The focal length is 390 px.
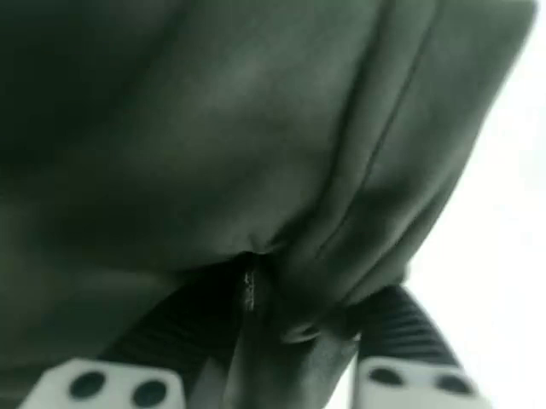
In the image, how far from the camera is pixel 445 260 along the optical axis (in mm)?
106

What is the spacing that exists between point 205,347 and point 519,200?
0.261 feet

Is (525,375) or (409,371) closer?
(409,371)

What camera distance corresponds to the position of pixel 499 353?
0.441 feet

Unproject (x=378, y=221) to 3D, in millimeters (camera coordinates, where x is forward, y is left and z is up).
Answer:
(90, -26, -5)

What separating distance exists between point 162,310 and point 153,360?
0.017 meters

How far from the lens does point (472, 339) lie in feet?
0.426

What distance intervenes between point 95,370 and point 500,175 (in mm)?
94

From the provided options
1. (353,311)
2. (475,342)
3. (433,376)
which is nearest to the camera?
(433,376)

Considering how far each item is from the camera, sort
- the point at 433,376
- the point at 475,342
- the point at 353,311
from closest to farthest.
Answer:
the point at 433,376, the point at 353,311, the point at 475,342

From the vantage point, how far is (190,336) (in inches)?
3.57

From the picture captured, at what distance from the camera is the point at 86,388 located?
7.3cm

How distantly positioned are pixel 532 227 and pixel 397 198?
0.037 metres

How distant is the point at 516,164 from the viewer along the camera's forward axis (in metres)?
0.084

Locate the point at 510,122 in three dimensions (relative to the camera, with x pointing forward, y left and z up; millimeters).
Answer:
(79, -49, 16)

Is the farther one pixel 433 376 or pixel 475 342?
pixel 475 342

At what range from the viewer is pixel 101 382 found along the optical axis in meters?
0.074

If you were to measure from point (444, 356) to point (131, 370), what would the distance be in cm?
6.4

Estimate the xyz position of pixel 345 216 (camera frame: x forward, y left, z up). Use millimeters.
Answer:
(92, -18, -4)

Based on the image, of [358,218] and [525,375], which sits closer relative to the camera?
[358,218]

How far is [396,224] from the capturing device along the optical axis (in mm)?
90

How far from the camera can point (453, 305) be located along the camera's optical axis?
118 millimetres
